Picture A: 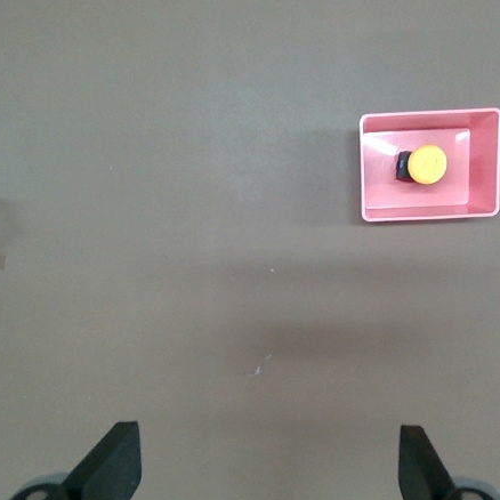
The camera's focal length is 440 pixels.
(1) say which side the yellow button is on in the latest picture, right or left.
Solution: Right
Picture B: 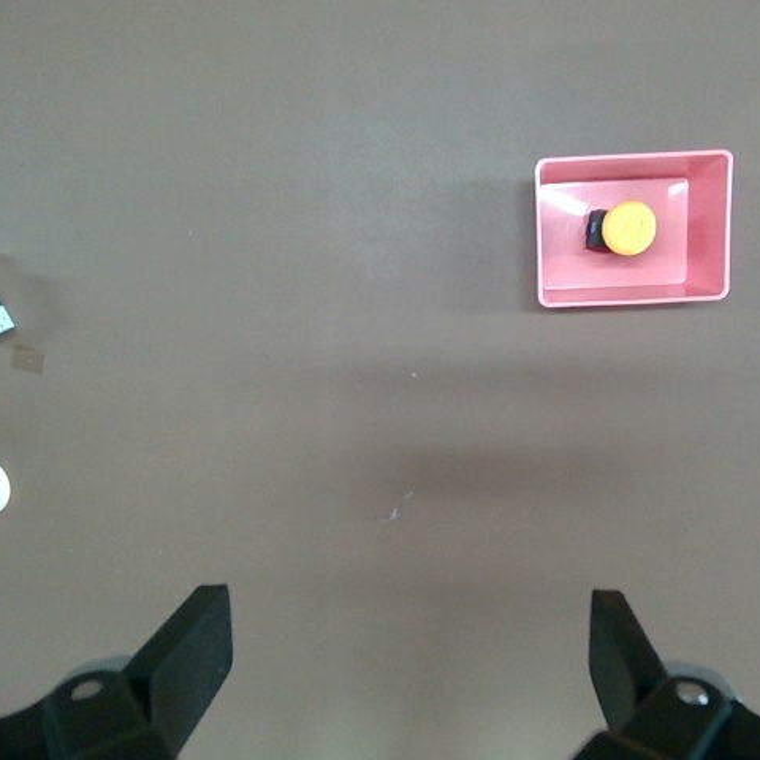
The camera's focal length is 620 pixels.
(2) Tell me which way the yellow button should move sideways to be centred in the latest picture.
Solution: Left
